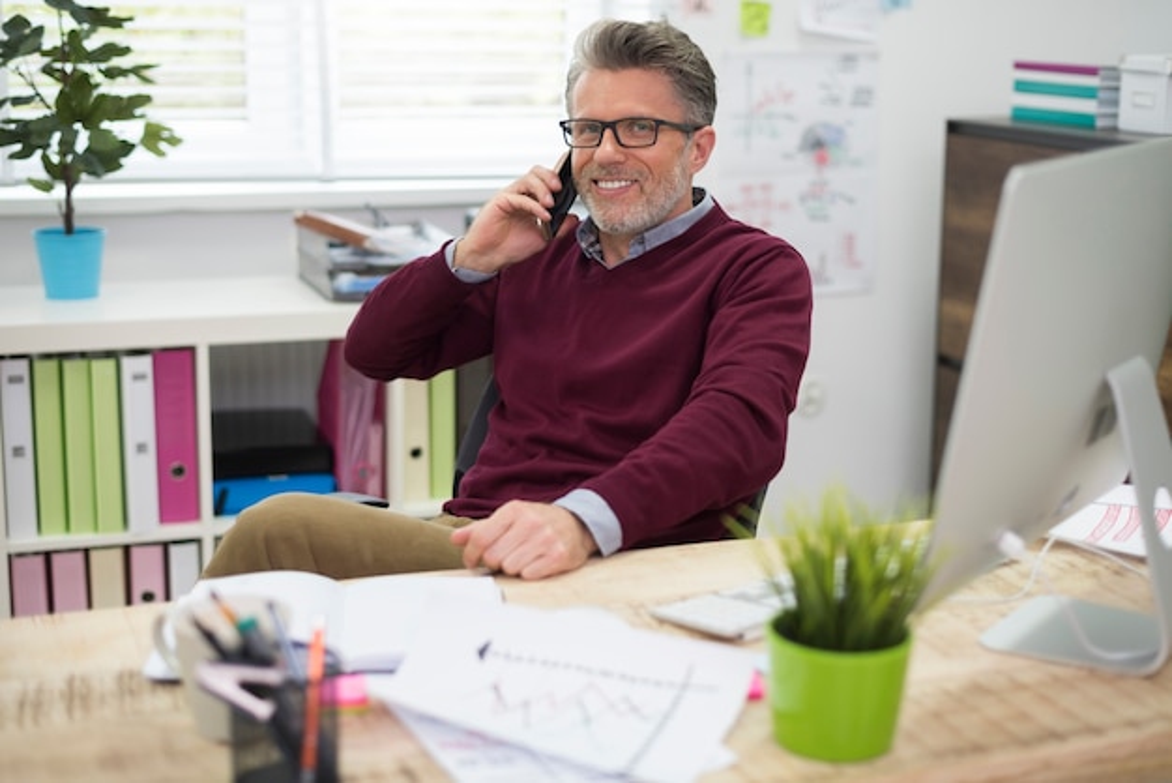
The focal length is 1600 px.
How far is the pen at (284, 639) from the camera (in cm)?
124.4
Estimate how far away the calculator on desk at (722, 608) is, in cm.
154.1
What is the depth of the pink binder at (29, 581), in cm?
301.8
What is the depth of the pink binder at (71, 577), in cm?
304.5
